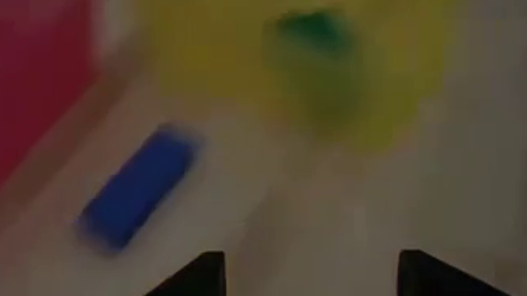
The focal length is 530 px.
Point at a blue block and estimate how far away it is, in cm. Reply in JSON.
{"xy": [120, 211], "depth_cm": 26.4}
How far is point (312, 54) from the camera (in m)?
0.274
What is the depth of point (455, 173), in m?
0.312
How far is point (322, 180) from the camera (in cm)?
30.1
